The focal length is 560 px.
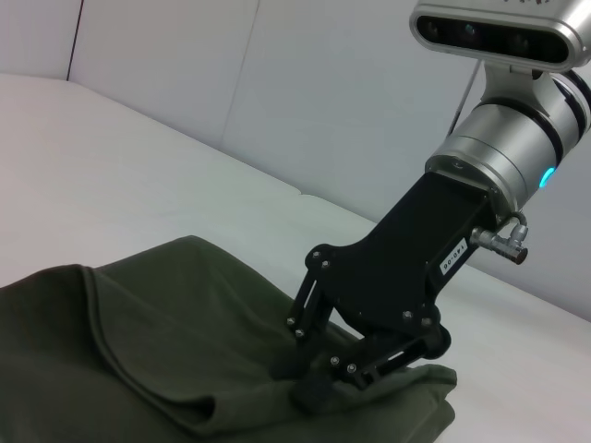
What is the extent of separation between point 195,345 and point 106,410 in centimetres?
9.0

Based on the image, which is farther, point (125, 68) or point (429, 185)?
point (125, 68)

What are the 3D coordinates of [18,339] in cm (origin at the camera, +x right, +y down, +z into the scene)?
(-16.7, 7.1, 35.1)

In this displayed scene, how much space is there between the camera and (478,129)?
13.65 inches

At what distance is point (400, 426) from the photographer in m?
0.387

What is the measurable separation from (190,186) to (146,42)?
1.466ft

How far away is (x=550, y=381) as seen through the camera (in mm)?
551

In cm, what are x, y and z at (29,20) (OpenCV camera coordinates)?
(-47.6, -37.4, 103.9)

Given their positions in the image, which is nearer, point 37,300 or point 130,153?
point 37,300

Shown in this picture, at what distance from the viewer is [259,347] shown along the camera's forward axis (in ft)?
1.391

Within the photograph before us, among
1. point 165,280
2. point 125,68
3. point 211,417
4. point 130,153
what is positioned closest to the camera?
point 211,417

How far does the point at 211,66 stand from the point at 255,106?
4.61 inches

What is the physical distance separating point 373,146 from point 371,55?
14.0 centimetres

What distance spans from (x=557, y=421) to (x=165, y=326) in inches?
13.20

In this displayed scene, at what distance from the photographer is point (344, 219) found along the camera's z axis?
0.874 meters

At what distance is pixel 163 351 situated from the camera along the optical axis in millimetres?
384

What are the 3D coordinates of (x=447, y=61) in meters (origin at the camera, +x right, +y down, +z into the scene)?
(0.231, -0.240, 0.830)

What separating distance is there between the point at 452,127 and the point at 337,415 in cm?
57.8

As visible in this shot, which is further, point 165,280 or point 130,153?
point 130,153

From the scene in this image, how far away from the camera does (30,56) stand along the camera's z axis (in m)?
1.073

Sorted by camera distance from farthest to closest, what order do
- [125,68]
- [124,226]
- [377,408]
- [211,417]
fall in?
[125,68]
[124,226]
[377,408]
[211,417]

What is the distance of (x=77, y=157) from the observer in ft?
2.413

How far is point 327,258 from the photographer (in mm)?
345
